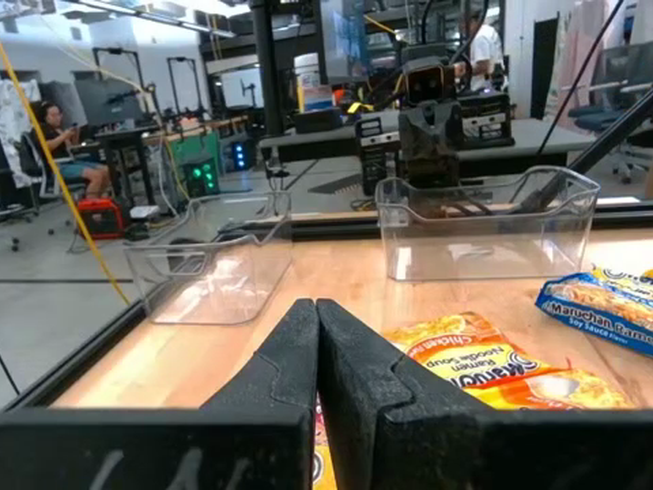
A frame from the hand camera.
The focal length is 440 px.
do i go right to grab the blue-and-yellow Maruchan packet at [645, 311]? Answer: yes
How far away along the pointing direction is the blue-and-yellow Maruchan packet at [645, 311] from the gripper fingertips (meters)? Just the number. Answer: 0.245
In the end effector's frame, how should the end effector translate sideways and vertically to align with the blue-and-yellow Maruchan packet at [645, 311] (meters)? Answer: right by 0.310, down by 0.125
